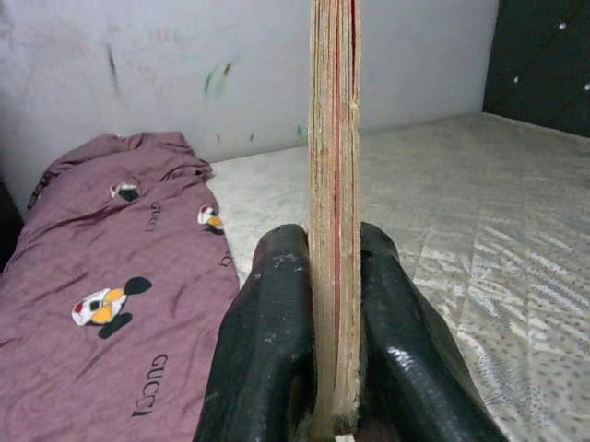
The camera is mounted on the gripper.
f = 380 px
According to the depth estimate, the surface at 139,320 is 611 mm from the camera.
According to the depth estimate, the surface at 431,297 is 628 mm from the camera.
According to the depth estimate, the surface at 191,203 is 954 mm from the camera.
